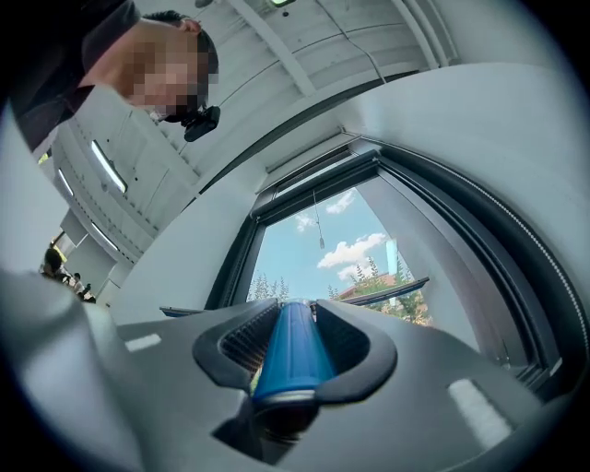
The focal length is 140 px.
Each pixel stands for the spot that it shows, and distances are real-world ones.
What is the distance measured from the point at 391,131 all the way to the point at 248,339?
0.671 meters

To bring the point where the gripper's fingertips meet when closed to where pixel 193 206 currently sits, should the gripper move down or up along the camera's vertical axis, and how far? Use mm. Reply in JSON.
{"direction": "up", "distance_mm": 151}

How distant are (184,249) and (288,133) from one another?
3.786 ft

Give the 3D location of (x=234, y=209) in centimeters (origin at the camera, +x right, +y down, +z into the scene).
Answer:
(-33.0, -11.1, 66.7)

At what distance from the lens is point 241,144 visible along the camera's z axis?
3.886 ft

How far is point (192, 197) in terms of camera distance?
1.558 metres

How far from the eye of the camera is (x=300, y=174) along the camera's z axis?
3.969 ft

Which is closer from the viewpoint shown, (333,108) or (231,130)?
(333,108)

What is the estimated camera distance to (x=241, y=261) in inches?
20.73

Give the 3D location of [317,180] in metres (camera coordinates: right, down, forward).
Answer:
(0.081, -0.230, 0.599)

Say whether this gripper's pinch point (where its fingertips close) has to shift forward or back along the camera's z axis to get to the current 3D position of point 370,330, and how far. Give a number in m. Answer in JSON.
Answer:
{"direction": "back", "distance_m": 0.053}

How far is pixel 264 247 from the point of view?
67.5 cm

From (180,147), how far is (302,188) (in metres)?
1.903

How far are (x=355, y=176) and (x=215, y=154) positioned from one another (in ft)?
5.488

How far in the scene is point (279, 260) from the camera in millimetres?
570

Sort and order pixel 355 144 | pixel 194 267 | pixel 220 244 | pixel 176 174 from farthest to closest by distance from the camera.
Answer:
pixel 176 174, pixel 355 144, pixel 220 244, pixel 194 267

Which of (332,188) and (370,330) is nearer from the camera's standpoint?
(370,330)

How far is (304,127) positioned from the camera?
102.4 centimetres

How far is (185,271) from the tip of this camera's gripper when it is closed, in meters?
0.433

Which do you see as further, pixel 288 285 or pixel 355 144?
pixel 355 144

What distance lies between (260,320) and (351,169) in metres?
0.624

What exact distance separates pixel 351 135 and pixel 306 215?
2.094 ft

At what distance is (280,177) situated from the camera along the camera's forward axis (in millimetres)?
822

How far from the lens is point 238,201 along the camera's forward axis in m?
0.715

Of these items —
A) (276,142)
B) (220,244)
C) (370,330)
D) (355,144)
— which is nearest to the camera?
(370,330)

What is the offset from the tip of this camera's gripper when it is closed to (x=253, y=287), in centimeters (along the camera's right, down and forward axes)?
(-17.8, 16.8, 41.0)

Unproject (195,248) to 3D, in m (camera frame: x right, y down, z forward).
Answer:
(-0.358, 0.059, 0.416)
